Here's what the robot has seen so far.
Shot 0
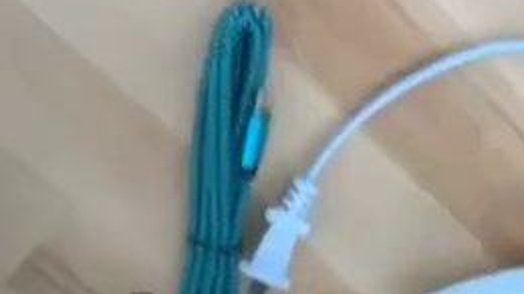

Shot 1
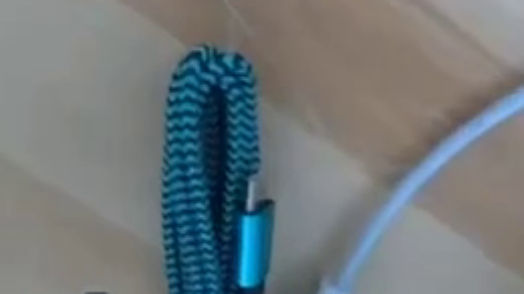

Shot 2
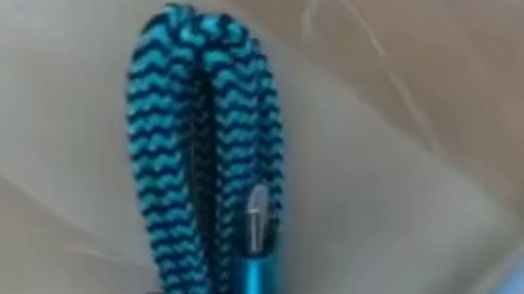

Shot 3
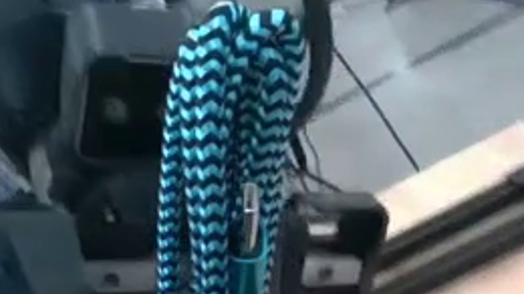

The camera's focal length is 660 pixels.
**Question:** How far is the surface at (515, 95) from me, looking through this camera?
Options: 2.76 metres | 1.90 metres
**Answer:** 2.76 metres

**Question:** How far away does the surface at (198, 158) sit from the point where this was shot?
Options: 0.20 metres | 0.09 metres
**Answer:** 0.09 metres

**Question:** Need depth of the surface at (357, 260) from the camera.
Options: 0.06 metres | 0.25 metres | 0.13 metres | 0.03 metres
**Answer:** 0.25 metres

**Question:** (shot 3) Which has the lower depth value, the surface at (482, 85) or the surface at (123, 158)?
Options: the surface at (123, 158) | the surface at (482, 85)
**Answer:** the surface at (123, 158)

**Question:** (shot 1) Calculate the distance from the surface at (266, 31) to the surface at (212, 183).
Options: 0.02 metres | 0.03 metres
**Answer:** 0.03 metres

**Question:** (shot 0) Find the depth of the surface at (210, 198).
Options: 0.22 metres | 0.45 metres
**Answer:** 0.22 metres

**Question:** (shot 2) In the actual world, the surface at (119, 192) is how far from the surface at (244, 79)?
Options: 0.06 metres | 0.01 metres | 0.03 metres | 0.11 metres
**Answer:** 0.03 metres

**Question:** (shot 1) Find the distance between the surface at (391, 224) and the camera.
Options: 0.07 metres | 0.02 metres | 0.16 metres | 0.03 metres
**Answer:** 0.16 metres

